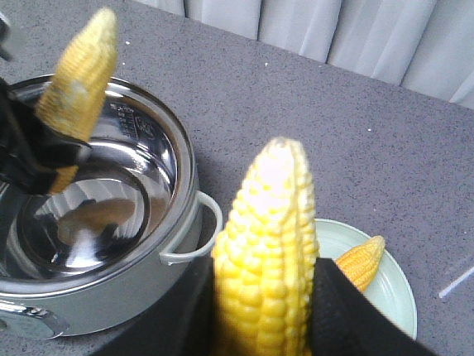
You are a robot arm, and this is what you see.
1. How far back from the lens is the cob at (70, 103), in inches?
~12.9 in
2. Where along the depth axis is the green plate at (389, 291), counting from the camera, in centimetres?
~44.6 cm
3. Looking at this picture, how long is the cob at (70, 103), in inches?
~4.1 in
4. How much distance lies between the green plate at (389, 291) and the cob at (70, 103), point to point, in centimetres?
~36.1 cm
